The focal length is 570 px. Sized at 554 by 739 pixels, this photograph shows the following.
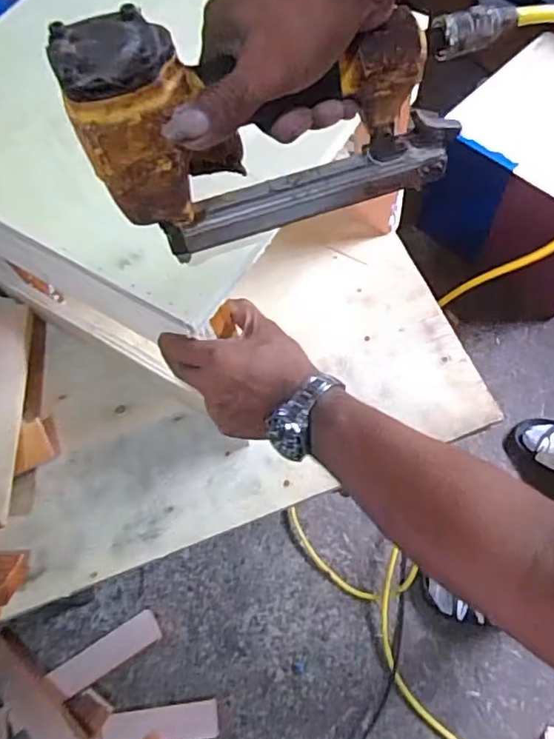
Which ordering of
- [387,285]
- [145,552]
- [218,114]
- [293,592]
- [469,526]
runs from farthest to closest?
1. [293,592]
2. [387,285]
3. [145,552]
4. [469,526]
5. [218,114]

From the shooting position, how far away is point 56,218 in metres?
0.49

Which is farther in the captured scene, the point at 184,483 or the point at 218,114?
the point at 184,483

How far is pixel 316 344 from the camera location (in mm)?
782

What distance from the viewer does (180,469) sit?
0.72 metres

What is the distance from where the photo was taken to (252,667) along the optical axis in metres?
1.09

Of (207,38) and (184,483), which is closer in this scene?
(207,38)

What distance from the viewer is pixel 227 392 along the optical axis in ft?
1.46

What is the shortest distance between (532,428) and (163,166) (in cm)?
111.5

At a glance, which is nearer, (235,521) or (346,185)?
(346,185)

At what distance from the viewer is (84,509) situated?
0.72 meters

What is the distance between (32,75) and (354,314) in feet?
1.55

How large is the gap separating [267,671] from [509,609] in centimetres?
93.0

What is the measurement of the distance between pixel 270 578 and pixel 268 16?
1067 millimetres

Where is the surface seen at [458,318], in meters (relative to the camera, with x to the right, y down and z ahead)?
(0.441, -0.124, 1.365)

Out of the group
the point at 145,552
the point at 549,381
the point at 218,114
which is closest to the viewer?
the point at 218,114

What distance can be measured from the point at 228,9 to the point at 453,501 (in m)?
0.30

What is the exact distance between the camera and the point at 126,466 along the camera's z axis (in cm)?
73.0

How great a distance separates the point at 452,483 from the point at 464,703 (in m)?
0.91

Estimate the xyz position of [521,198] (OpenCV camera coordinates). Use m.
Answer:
(0.512, -0.358, 1.169)

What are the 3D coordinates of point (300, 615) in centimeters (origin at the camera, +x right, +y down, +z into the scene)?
(4.7, 48.3, 112.3)

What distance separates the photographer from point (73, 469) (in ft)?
2.43

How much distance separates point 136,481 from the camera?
72.2 cm
